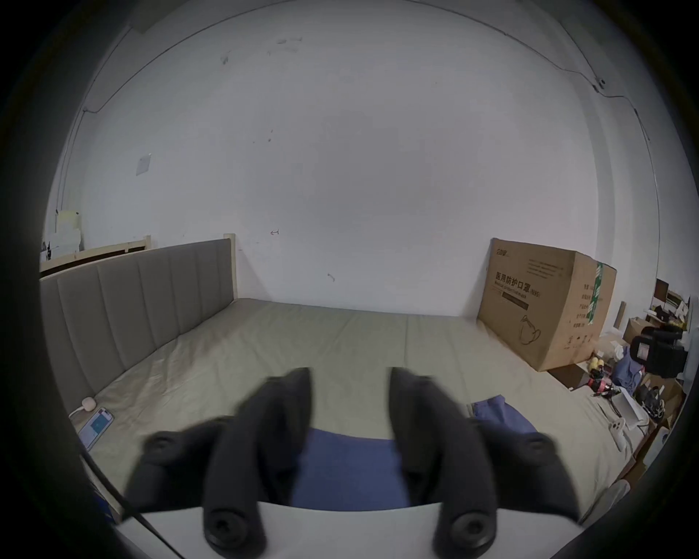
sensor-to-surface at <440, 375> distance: 0.591 meters
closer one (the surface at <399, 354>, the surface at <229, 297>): The surface at <399, 354>
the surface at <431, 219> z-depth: 1.020 meters
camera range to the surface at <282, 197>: 1.020 meters
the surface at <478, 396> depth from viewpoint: 0.480 meters
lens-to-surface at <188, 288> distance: 0.704 meters
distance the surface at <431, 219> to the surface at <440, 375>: 0.784 meters
